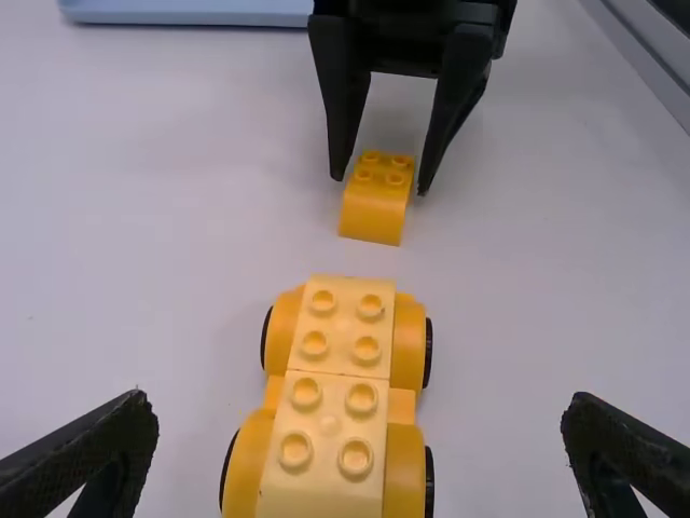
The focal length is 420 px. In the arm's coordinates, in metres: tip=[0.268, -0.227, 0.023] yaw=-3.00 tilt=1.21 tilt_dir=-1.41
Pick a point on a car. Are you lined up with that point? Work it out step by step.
Car: at (341, 378)
Going straight down, the gripper lands at: (361, 450)
Offset right in the picture ≈ -0.006 m
Offset up in the picture ≈ 0.021 m
Picture right, in the arm's axes = (cos(yaw), sin(yaw)) = (cos(-3.00), sin(-3.00)) = (-0.990, -0.141)
Picture up, in the arm's axes = (-sin(yaw), cos(yaw)) = (0.141, -0.990)
Move = offset right × picture right + offset up × picture up = -0.006 × (-0.990, -0.141) + 0.021 × (0.141, -0.990) = (0.009, -0.020) m
Goal = tip + move = (0.268, -0.227) + (0.009, -0.020) = (0.277, -0.247) m
Length of the move = √(0.009² + (-0.020)²) = 0.022 m
Lined up (within 0.02 m)? 0.022 ≥ 0.02, so no
